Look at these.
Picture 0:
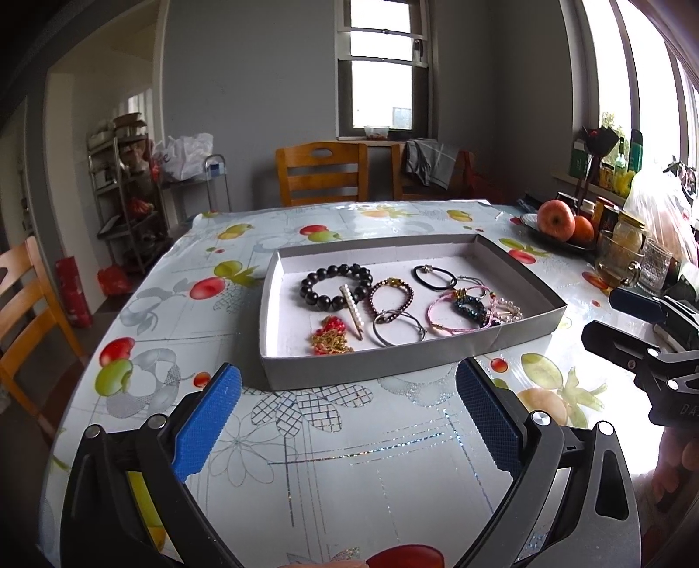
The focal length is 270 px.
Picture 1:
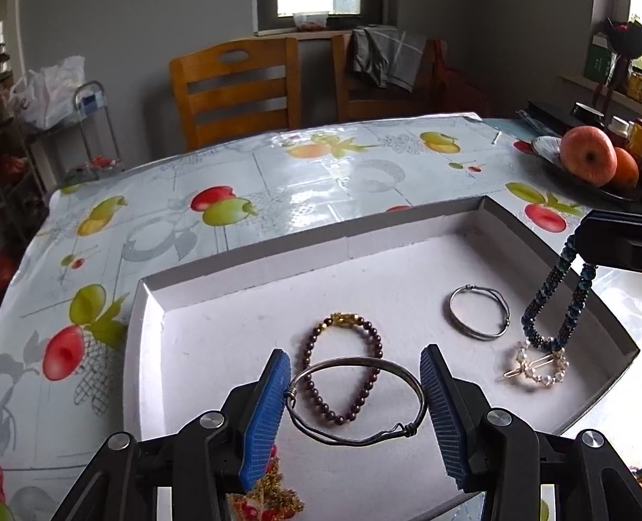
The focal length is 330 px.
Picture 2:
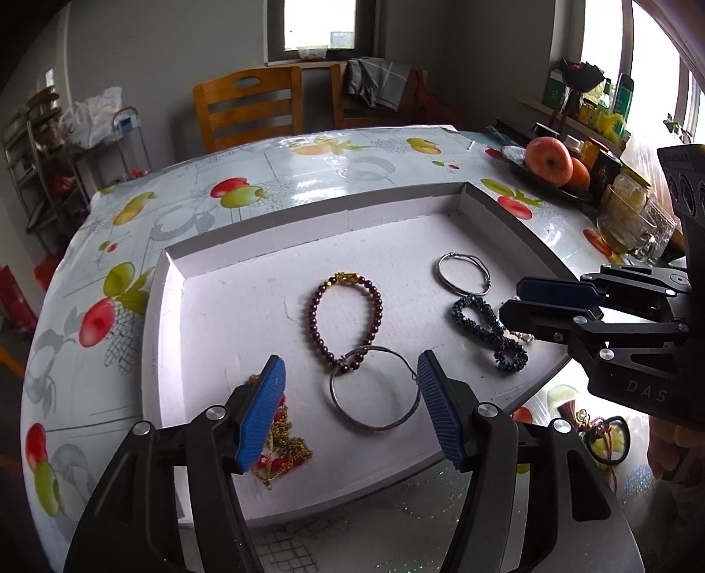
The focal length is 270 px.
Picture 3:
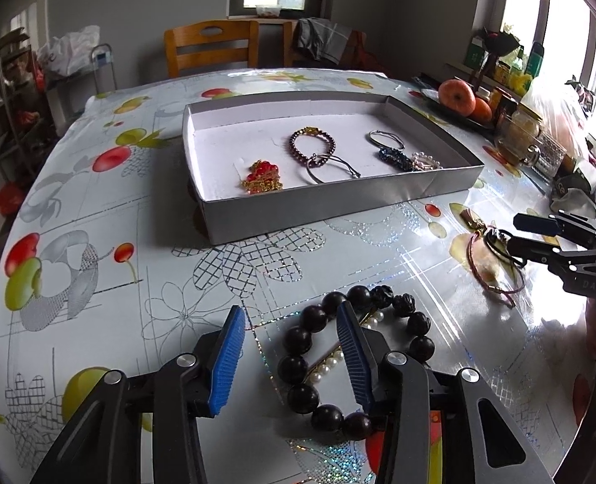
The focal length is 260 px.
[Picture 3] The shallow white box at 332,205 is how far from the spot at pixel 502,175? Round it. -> Roughly 35cm.
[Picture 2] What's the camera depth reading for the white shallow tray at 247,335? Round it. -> Maybe 17cm.
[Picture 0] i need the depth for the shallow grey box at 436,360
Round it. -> The depth is 21cm.
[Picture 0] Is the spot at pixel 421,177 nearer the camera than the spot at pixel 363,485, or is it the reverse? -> It's the spot at pixel 363,485.
